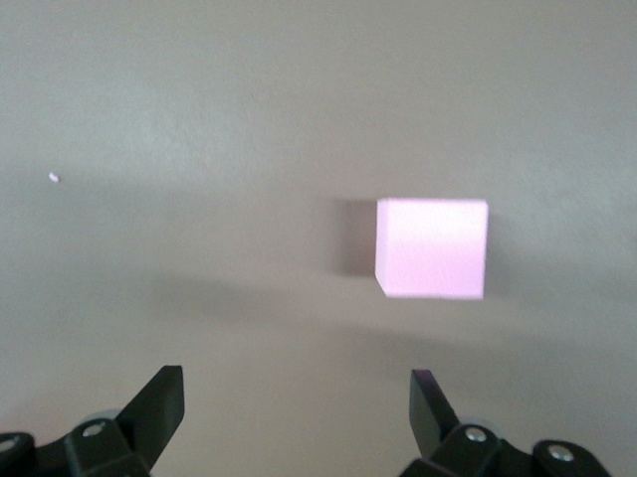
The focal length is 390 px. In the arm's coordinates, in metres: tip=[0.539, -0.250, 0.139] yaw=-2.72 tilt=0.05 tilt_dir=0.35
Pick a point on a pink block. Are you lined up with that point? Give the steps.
Pink block: pixel (430, 238)
Going straight down, the gripper lands at: (317, 305)
Gap right in the picture ≈ 0.074 m
Gap up in the picture ≈ 0.057 m
Picture right, in the arm's axes = (cos(yaw), sin(yaw)) = (cos(-2.72), sin(-2.72)) = (-0.912, -0.409)
Picture up, in the arm's axes = (-sin(yaw), cos(yaw)) = (0.409, -0.912)
Move = gap right × picture right + gap up × picture up = 0.074 × (-0.912, -0.409) + 0.057 × (0.409, -0.912) = (-0.044, -0.082) m
New position = tip + move = (0.539, -0.250) + (-0.044, -0.082) = (0.495, -0.332) m
Length of the move = √((-0.044)² + (-0.082)²) = 0.093 m
Lined up (within 0.02 m)? 0.093 ≥ 0.02, so no
